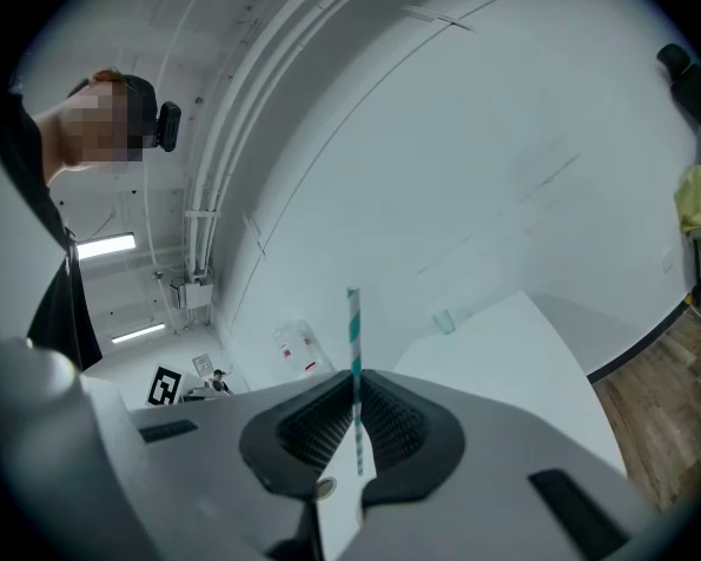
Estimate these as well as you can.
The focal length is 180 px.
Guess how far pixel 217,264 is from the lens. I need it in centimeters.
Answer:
Its depth is about 278.0 centimeters.
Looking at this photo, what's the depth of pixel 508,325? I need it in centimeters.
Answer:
Roughly 44.3 centimeters from the viewpoint.
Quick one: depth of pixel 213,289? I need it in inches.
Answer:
Approximately 126.8 inches.
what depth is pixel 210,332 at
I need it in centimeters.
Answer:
It's about 395.2 centimeters away.
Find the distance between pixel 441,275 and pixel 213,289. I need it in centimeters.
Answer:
That's roughly 407.9 centimeters.
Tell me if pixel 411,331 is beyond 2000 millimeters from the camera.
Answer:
no
